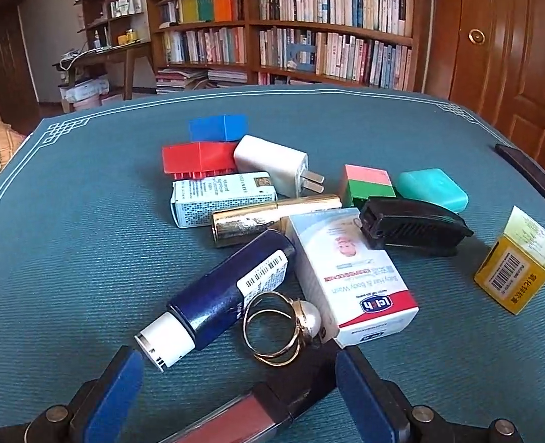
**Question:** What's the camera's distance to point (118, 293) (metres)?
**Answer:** 0.157 m from the camera.

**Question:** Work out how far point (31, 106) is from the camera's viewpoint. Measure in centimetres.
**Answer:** Roughly 339.7 cm from the viewpoint.

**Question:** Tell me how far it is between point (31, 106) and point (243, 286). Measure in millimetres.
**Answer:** 5119 mm

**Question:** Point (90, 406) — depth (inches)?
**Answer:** Depth: 2.5 in.

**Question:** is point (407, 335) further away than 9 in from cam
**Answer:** No

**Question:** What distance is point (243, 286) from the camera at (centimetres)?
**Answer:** 13.7 cm or so.

